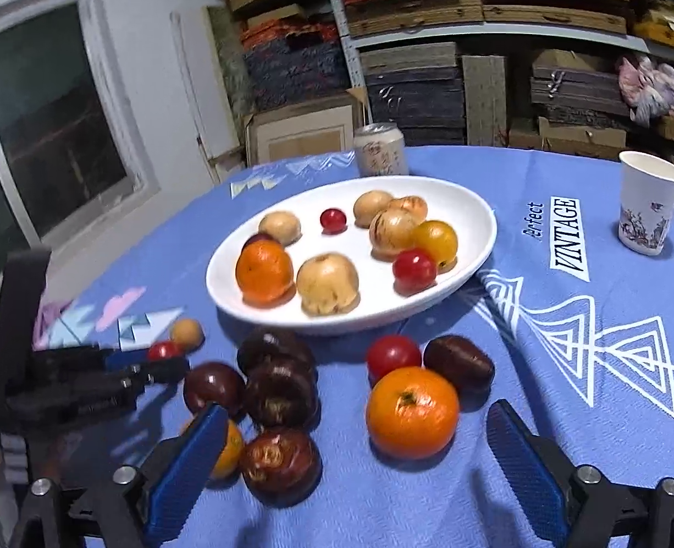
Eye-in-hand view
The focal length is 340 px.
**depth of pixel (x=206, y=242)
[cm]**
44.7 cm

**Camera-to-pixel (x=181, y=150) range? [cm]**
136.1 cm

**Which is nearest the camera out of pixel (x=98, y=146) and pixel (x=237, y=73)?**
pixel (x=98, y=146)

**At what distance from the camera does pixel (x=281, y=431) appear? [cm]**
16.0 cm

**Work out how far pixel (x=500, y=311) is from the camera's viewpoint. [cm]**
19.9 cm

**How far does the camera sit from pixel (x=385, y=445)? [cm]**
13.7 cm

